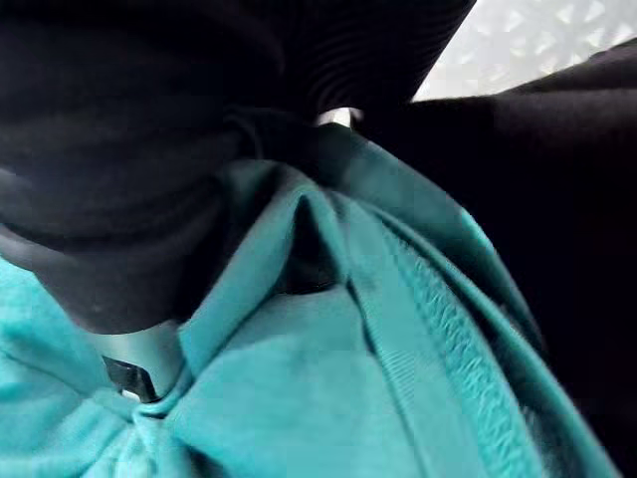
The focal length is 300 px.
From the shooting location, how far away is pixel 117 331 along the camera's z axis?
0.206 ft

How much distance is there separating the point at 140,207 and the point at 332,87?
0.11m

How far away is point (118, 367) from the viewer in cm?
6.7

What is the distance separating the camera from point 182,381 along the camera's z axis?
6.8 cm

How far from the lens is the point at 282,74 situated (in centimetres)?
7.1

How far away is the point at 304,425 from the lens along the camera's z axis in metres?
0.07

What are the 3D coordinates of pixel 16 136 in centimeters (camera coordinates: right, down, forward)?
(-3.7, -1.4, 3.7)

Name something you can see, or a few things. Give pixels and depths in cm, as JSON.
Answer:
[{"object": "teal garment", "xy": [328, 389], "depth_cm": 6.2}]

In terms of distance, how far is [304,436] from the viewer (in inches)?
2.64

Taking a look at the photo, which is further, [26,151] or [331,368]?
[331,368]

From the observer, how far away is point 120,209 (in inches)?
1.93

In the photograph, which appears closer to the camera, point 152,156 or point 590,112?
point 152,156

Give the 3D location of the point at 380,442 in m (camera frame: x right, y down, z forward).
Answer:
(0.015, 0.041, 0.065)

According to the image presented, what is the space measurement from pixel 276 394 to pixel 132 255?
39 mm

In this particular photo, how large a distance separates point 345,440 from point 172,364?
1.65 inches

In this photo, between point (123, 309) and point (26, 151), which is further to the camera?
point (123, 309)

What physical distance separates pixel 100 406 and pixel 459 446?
9.3cm

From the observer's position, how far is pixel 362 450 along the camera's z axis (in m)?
0.07
